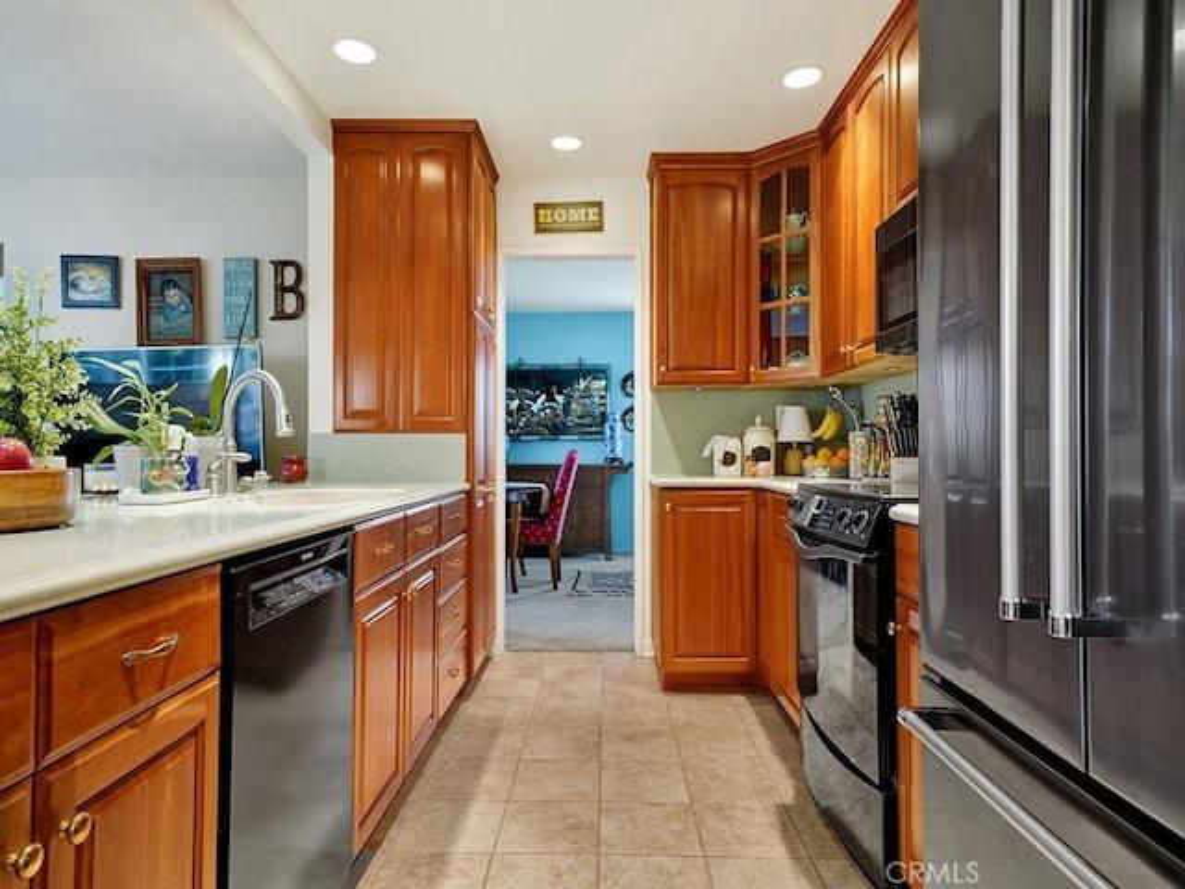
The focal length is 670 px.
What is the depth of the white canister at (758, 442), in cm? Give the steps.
Opposite edges: (758, 415), (758, 477)
True span: about 31.1 cm
Span in the image = 477 - 415 = 62 px
Depth = focal length * true span / span in the image = 670 * 31.1 / 62 = 336.1 cm
